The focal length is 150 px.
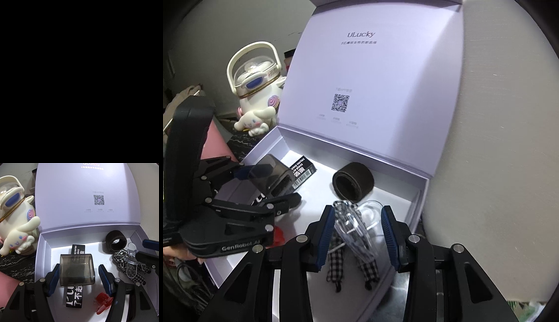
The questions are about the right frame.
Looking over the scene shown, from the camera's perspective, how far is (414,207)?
0.469 ft

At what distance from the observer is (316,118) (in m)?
0.17

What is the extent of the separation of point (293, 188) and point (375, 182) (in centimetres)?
10.9

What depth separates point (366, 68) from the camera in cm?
13.2

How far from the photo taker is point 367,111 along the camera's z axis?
0.469ft

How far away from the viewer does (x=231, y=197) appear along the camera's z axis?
16.2 centimetres

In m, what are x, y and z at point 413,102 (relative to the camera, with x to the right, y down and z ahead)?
(0.050, -0.060, 0.122)

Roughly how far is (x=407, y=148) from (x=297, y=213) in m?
0.15

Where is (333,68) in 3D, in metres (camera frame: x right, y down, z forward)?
(-0.028, -0.115, 0.147)

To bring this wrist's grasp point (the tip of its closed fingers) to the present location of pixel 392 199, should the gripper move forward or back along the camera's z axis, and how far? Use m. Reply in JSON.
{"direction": "forward", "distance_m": 0.052}

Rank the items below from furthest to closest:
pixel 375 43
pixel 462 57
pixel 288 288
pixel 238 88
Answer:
pixel 238 88
pixel 375 43
pixel 462 57
pixel 288 288

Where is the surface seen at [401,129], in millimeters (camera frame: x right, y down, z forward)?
(40, -36, 133)

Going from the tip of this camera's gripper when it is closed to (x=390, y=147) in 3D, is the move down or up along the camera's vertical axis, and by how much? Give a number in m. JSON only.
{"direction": "up", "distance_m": 0.057}

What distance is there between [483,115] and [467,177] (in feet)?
0.16

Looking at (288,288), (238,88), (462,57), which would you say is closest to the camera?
(288,288)

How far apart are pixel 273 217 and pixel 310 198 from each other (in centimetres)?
7.6

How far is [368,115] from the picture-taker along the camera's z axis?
5.65 inches

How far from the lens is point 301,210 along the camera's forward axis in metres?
0.18

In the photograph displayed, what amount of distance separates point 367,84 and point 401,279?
20.8 centimetres

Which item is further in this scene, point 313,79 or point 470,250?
point 313,79

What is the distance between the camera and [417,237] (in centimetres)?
7.6

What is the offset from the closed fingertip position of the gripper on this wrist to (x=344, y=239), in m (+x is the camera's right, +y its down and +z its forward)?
(-0.014, 0.029, 0.002)

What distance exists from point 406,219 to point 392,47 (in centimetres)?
18.7

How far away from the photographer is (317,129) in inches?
6.80

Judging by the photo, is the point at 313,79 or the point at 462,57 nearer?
the point at 462,57

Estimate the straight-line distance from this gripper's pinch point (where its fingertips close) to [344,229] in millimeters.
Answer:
24

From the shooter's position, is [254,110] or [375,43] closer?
[375,43]
